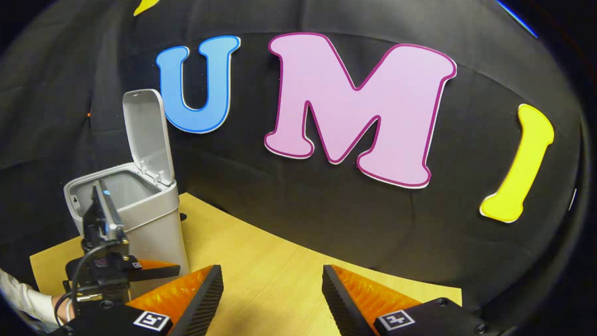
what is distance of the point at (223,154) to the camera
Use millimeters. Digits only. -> 588
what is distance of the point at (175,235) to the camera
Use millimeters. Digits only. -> 363
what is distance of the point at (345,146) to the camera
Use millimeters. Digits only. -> 440
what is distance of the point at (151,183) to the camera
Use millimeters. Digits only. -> 359
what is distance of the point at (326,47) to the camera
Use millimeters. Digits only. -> 366
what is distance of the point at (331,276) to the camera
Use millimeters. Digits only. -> 122
